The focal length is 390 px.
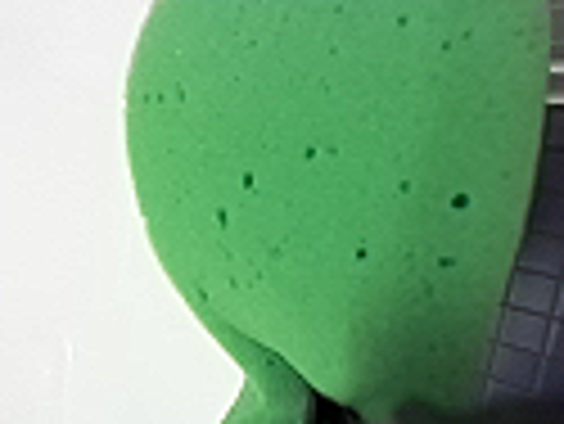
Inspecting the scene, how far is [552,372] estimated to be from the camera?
19.01 inches

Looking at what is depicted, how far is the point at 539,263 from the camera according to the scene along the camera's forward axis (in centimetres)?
49.0

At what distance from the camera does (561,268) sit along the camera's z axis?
477 millimetres

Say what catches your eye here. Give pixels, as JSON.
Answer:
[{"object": "lid", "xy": [33, 227]}, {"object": "sponge", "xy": [358, 191]}]

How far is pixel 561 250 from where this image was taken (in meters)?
0.478

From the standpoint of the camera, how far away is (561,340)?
47.7 cm

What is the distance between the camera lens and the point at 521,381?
1.654ft
